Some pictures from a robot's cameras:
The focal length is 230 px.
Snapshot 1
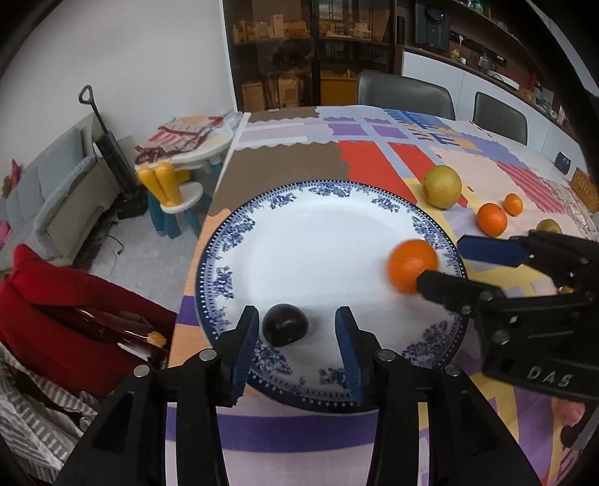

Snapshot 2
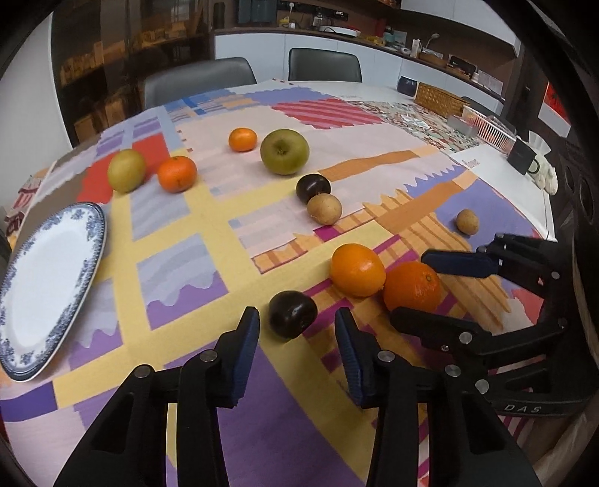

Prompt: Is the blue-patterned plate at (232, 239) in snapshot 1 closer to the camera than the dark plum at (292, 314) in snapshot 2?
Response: No.

